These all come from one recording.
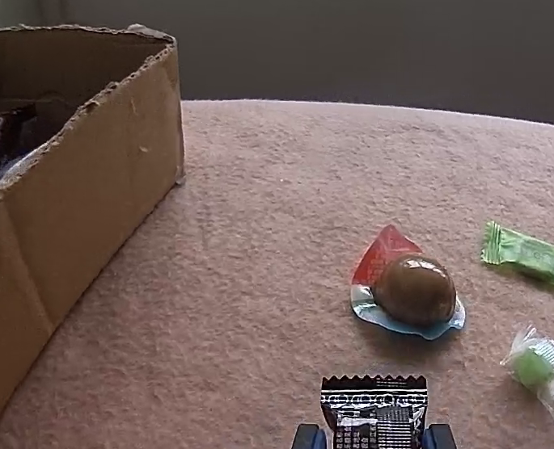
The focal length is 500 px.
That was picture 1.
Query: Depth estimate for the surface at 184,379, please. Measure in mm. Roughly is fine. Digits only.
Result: 149
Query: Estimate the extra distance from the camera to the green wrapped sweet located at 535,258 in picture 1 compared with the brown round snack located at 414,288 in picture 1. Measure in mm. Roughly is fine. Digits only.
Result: 28
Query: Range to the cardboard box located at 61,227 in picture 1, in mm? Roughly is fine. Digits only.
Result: 147
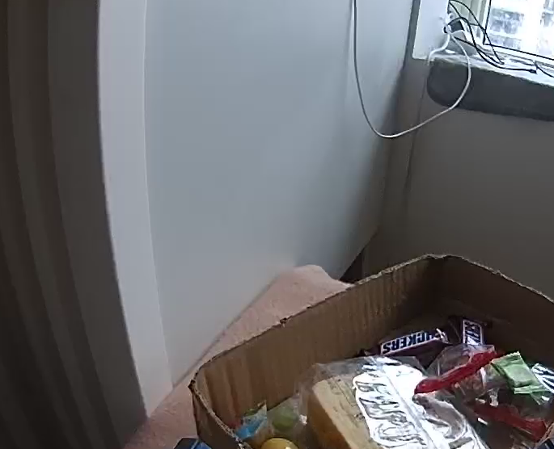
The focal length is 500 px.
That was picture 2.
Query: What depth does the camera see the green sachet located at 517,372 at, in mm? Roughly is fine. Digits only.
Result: 298
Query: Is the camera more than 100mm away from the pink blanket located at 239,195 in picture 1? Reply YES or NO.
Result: YES.
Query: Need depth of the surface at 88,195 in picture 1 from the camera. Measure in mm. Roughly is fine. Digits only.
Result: 157
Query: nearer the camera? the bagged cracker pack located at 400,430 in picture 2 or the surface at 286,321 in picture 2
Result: bagged cracker pack located at 400,430 in picture 2
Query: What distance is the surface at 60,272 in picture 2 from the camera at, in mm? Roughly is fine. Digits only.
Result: 299
